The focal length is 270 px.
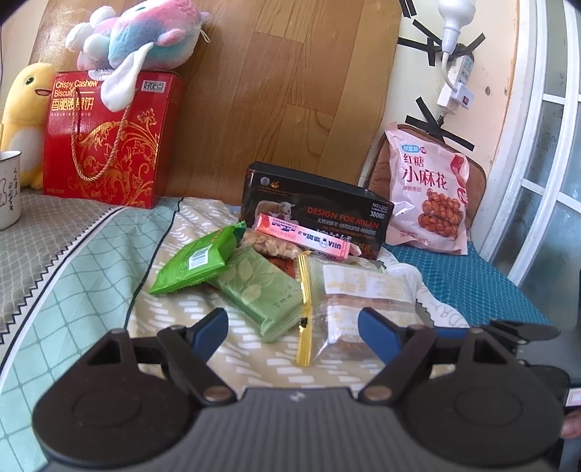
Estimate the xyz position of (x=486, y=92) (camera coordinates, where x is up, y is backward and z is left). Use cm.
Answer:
(40.4, -47.5, -48.4)

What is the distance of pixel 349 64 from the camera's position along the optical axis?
0.388 meters

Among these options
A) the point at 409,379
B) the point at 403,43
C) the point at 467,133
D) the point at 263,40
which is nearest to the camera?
the point at 409,379

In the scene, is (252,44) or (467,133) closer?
(252,44)

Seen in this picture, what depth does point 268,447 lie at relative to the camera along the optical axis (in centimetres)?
4.2

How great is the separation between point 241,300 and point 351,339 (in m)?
0.081

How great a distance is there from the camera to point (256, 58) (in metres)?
0.360

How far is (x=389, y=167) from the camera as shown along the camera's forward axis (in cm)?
49.5

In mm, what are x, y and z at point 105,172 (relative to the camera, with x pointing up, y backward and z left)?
(109, -298, 269)

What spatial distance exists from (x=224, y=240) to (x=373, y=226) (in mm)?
216

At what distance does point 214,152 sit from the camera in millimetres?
428

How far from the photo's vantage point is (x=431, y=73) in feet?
1.430

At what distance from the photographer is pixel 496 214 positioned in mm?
599

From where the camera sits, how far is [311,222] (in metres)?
0.338

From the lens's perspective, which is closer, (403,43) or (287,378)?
(287,378)

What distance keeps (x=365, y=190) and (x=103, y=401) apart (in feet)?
1.424

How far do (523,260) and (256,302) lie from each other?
0.641m

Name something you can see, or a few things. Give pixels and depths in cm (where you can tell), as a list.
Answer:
- white power strip (463, 69): 39.5 cm
- plugged-in white adapter (455, 96): 40.6 cm
- lamp bulb (455, 11)
